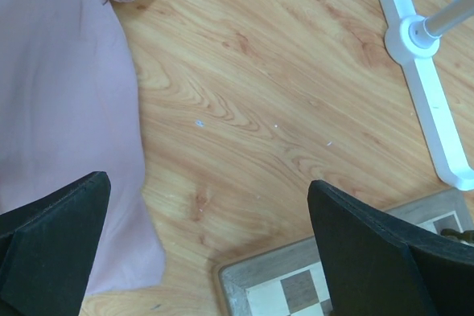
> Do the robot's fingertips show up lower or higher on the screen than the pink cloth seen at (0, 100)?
lower
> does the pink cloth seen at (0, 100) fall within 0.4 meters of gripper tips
yes
